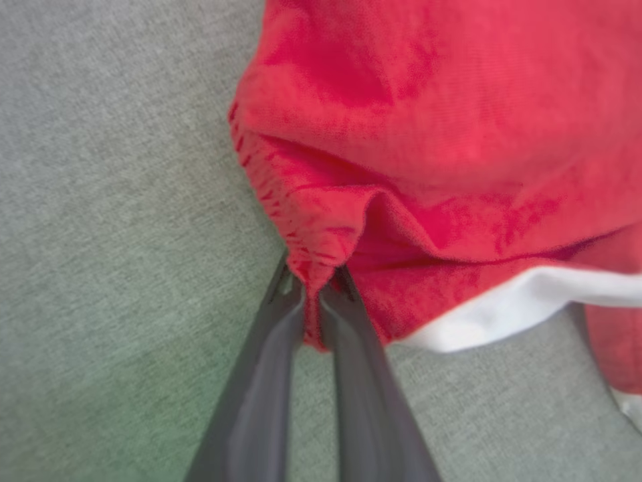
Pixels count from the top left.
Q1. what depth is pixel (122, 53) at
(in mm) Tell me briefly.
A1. Close to 90 millimetres.

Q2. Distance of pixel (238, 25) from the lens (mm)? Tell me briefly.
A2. 99 millimetres or so.

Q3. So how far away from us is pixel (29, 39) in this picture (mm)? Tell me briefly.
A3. Its depth is about 86 millimetres.

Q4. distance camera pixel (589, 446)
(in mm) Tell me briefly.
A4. It's about 126 millimetres away.

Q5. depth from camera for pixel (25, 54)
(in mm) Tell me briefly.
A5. Estimated at 86 millimetres.

